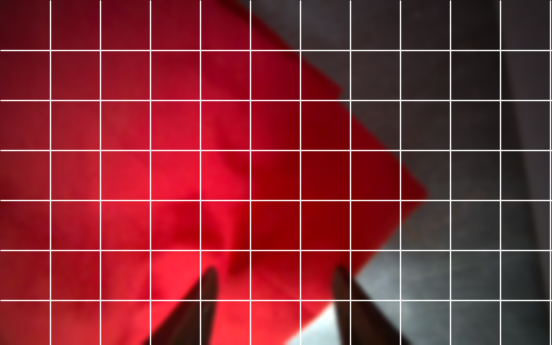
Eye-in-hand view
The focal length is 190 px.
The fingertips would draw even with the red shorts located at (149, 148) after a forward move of 0.045 meters.
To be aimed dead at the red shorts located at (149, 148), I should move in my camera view up.
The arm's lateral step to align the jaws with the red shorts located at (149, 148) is 0.070 meters left.
